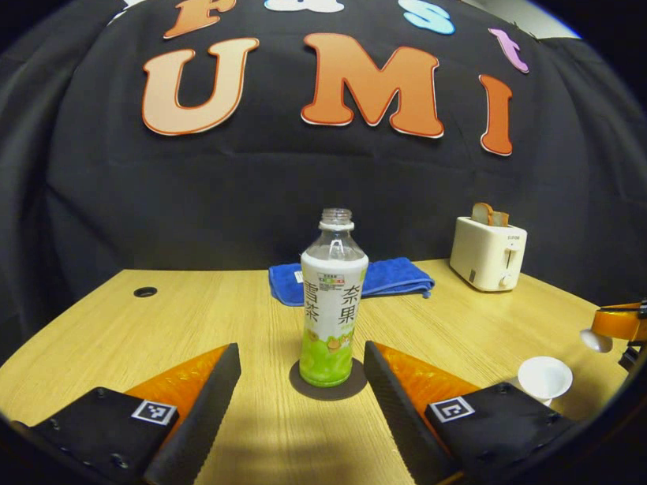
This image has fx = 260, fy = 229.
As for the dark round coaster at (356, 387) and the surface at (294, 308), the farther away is the surface at (294, 308).
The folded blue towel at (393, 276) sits 24.6 cm from the camera.
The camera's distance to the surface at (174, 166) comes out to 22.6 cm.
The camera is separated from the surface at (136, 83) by 17.8 cm.
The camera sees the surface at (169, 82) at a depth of 18.9 cm.
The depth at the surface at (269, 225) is 26.5 cm.
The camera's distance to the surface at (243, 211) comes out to 25.5 cm.
